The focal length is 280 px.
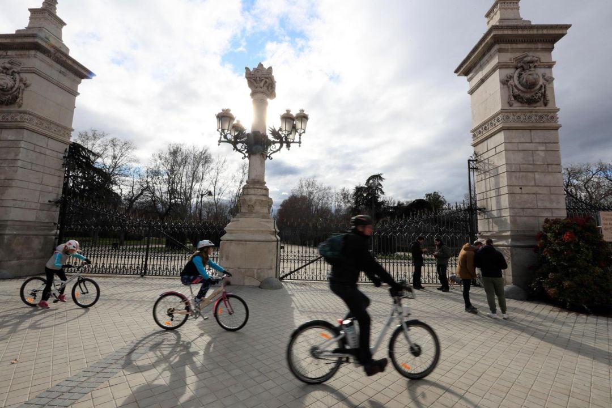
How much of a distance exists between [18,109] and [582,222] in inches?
730

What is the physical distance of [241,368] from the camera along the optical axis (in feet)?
12.0

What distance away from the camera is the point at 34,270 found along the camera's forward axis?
10219 millimetres

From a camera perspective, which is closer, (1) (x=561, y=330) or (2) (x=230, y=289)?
(1) (x=561, y=330)

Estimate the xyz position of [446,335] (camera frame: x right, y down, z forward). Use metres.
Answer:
(2.56, 2.39, 5.04)

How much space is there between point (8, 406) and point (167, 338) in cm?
201

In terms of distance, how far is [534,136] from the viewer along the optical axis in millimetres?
9000

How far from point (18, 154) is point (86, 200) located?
6373 millimetres

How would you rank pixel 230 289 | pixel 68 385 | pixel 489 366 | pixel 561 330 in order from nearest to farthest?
pixel 68 385
pixel 489 366
pixel 561 330
pixel 230 289

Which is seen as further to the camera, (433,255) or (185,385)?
(433,255)

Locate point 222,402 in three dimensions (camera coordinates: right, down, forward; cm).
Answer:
(-87, 208, 289)

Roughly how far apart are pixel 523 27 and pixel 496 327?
9816 mm

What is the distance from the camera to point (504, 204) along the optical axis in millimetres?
8844

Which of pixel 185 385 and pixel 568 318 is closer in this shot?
pixel 185 385

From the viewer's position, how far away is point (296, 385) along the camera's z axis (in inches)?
129

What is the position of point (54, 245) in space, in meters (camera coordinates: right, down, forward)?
(-9.96, 1.63, 10.95)

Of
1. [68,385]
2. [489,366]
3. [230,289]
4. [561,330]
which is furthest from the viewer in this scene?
[230,289]

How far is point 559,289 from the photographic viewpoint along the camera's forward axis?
6.91 metres

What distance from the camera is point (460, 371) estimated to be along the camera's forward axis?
3.66 meters

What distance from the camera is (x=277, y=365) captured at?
3740 millimetres

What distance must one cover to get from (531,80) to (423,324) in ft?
32.2

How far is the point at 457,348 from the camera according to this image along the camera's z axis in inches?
174

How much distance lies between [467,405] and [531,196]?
8207 millimetres
